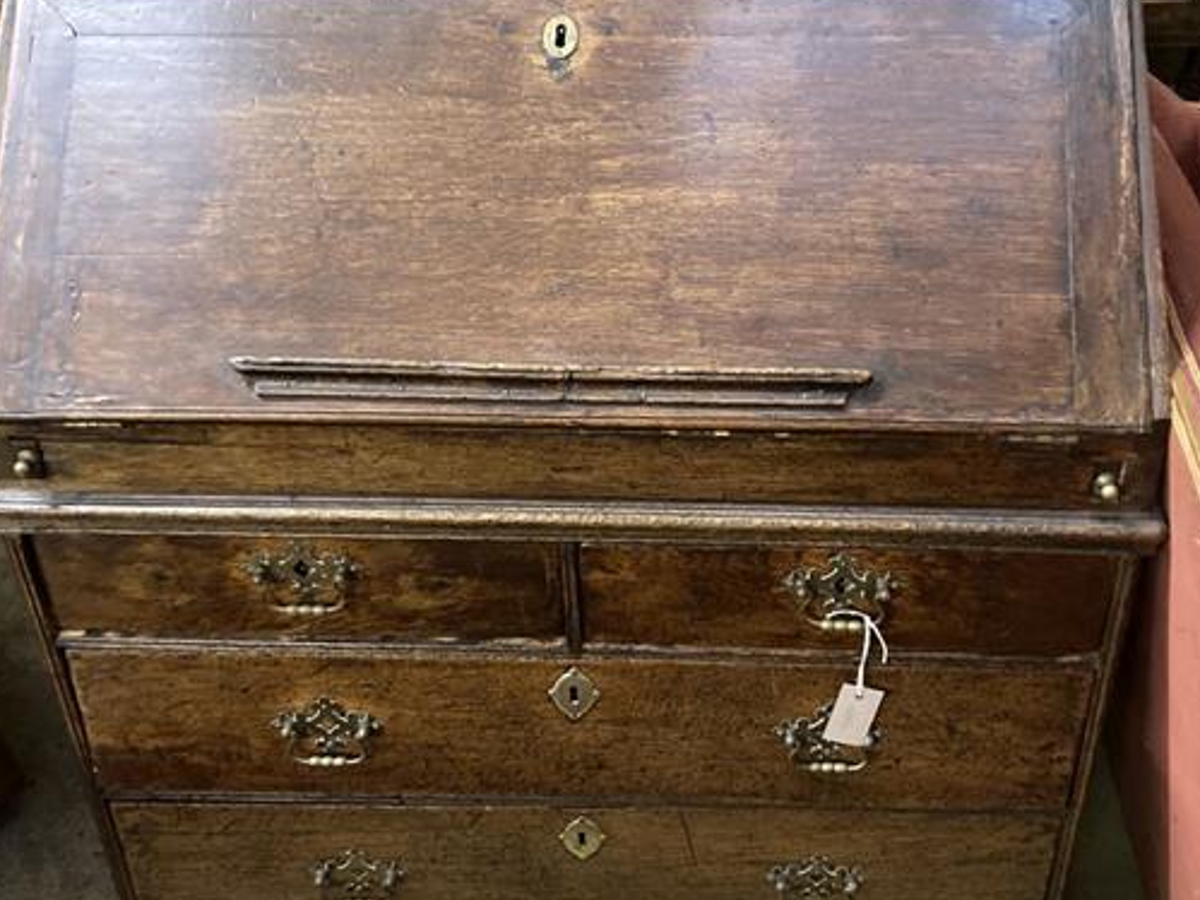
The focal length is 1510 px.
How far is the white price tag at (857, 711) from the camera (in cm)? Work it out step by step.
Edge pixels: (860, 685), (845, 747)
Physical size ≈ 6.3 cm
Apparent size = √((860 − 845)² + (747 − 685)²) = 64 px
Distance from the camera = focal length × physical size / apparent size = 1510 × 6.3 / 64 = 148.6 cm
